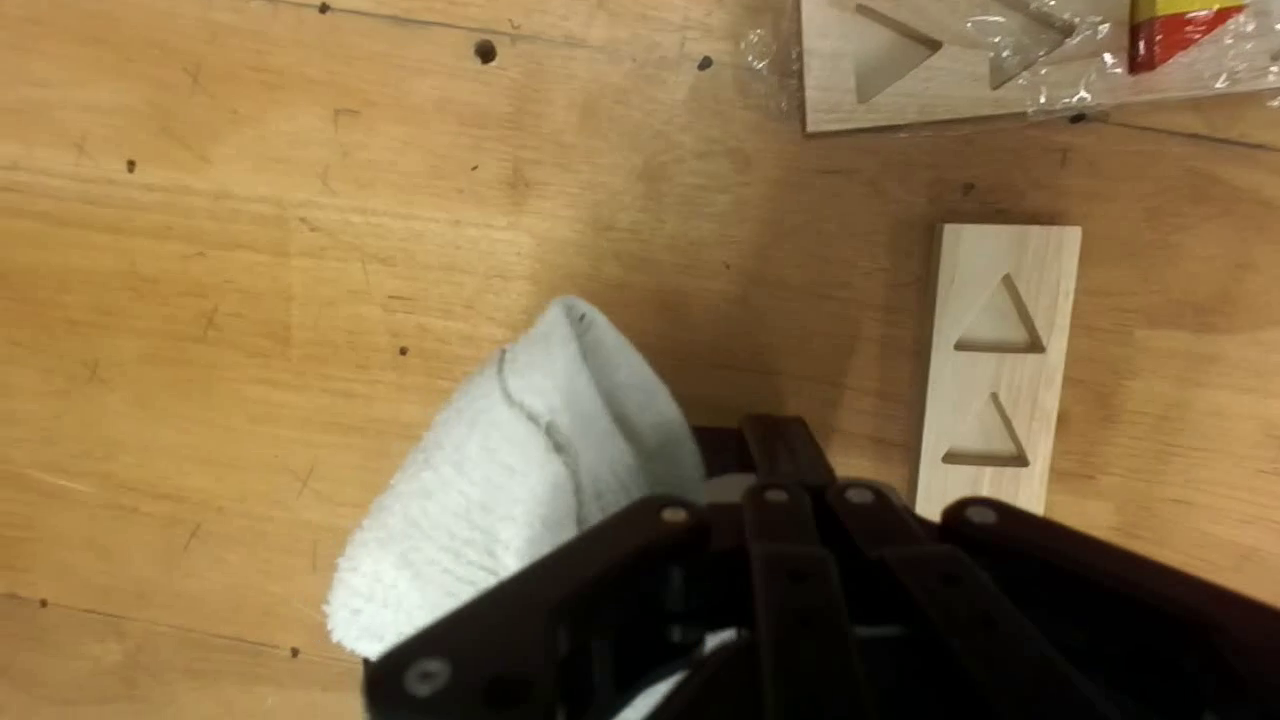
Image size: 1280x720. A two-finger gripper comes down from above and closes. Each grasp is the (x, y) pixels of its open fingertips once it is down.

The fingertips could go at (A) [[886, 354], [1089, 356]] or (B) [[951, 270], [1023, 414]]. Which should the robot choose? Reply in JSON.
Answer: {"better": "A", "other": "too_narrow"}

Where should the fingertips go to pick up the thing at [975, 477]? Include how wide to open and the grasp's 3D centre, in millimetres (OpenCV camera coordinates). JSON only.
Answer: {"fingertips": [[893, 365], [1078, 369]], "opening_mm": 74, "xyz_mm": [142, 1, 306]}

